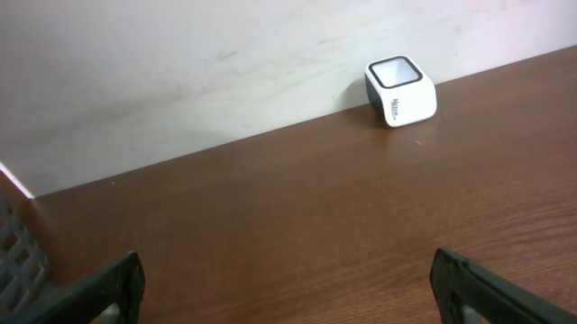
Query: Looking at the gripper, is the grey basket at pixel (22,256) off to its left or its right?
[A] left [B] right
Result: A
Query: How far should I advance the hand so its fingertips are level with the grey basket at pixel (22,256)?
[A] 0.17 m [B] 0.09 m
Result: A
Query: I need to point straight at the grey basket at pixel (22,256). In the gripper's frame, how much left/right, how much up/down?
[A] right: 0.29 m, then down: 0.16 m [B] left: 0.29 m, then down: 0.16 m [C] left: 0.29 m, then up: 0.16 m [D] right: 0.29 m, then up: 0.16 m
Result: B
